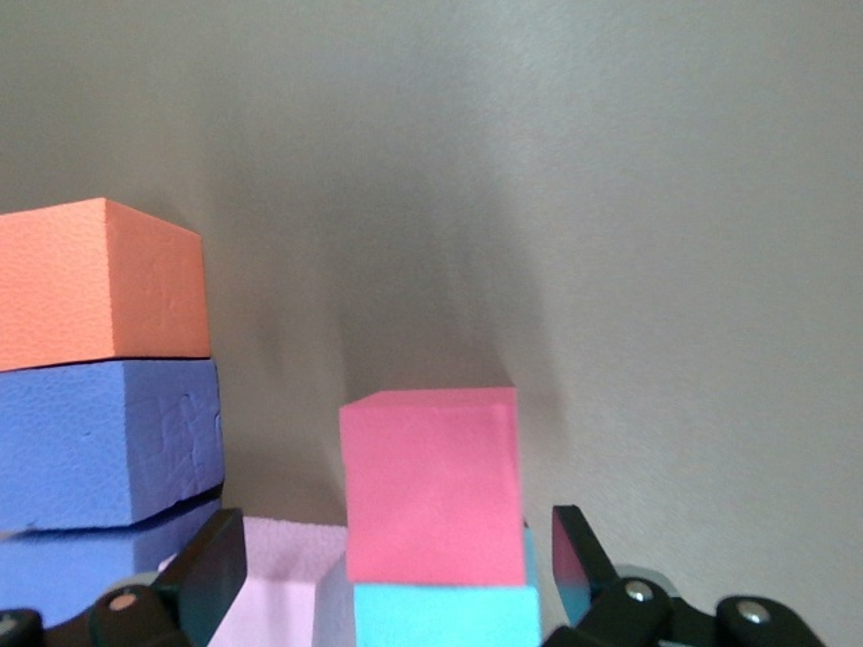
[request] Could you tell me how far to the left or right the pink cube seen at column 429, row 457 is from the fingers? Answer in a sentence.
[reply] It comes to 0.4 inches right.
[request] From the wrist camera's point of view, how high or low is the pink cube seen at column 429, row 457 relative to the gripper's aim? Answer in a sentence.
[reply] Moving 0.7 inches up aligns it.
